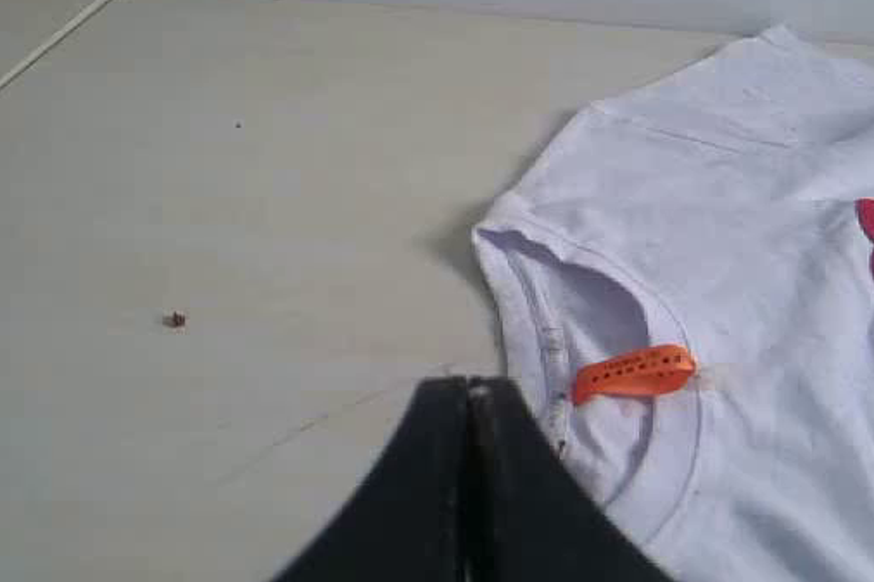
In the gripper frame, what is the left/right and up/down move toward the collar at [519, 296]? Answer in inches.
1.0 inches right, 4.0 inches down
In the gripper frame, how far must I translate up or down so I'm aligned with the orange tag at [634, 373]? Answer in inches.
4.1 inches down
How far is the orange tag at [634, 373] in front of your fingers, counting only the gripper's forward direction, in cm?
19.1 centimetres
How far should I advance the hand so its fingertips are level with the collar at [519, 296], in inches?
10.0 inches
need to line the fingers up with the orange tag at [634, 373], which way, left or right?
Right
